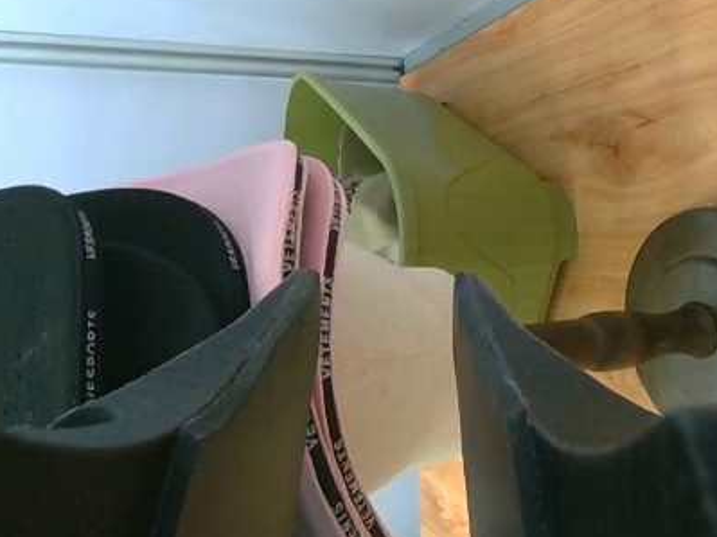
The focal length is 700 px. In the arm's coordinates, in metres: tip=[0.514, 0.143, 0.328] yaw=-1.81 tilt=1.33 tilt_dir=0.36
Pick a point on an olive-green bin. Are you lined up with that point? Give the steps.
Olive-green bin: pixel (478, 212)
Going straight down, the gripper lands: right of the picture
Offset right in the picture ≈ -0.338 m
Offset up in the picture ≈ 0.035 m
Picture right, in the arm's axes = (cos(yaw), sin(yaw)) = (cos(-1.81), sin(-1.81)) = (-0.237, -0.972)
Picture up, in the arm's axes = (-sin(yaw), cos(yaw)) = (0.972, -0.237)
Move = offset right × picture right + offset up × picture up = -0.338 × (-0.237, -0.972) + 0.035 × (0.972, -0.237) = (0.114, 0.320) m
Goal = tip + move = (0.514, 0.143) + (0.114, 0.320) = (0.628, 0.463) m
Length of the move = √(0.114² + 0.320²) = 0.340 m
Lined up (within 0.02 m)? 0.340 ≥ 0.02, so no
